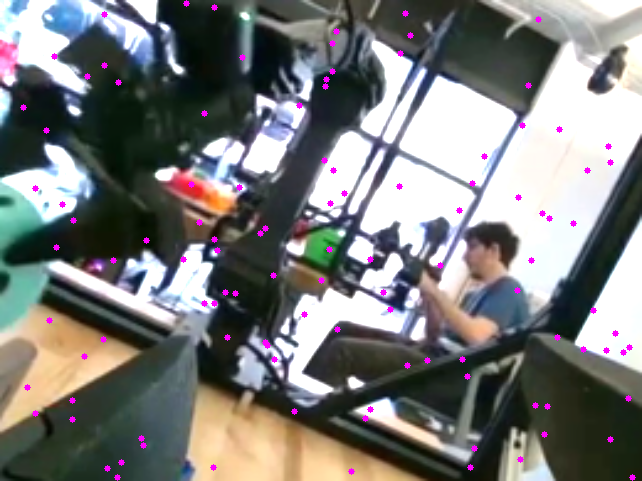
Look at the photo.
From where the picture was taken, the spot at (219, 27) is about 0.4 m away.
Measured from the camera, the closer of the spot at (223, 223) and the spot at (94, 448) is the spot at (94, 448).
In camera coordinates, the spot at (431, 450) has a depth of 0.8 m.
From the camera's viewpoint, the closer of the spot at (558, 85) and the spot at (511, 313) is the spot at (511, 313).
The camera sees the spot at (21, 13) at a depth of 4.2 m.
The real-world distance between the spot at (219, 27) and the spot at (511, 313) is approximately 2.2 m.
